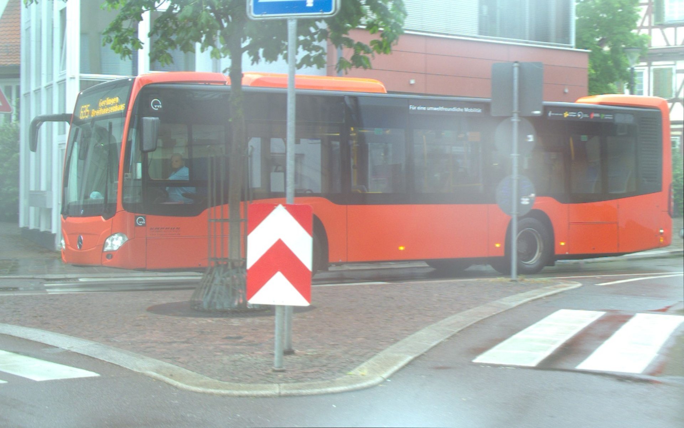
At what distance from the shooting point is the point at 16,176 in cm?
3249

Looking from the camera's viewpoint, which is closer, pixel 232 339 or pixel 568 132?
pixel 232 339

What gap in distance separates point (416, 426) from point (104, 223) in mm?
9136

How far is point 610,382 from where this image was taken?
9.21 meters

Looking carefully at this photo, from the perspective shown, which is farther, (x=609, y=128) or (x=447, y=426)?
(x=609, y=128)

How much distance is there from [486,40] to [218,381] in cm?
1835

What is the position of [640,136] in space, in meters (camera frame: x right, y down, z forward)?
(5.18, -1.25, 21.01)

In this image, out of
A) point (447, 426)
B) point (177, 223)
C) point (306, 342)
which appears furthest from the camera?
point (177, 223)

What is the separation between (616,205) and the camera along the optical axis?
818 inches

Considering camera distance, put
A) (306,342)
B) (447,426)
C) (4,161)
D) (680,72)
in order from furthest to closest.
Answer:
1. (680,72)
2. (4,161)
3. (306,342)
4. (447,426)

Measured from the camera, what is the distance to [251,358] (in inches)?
363

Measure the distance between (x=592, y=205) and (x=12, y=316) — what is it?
10636 mm

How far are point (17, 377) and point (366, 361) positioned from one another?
2654 mm

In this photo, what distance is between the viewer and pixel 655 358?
10.5 meters

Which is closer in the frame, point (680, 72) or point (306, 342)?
point (306, 342)

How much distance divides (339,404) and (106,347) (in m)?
2.81

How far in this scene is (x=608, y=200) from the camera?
809 inches

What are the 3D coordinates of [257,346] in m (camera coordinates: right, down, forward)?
(-0.73, 1.21, 10.81)

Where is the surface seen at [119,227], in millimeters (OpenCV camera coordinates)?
(-2999, 241, 16660)

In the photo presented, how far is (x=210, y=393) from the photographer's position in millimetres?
8586

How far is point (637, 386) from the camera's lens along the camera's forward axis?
9.00 meters

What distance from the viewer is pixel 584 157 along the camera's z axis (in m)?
20.3

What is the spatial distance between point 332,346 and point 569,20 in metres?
18.9
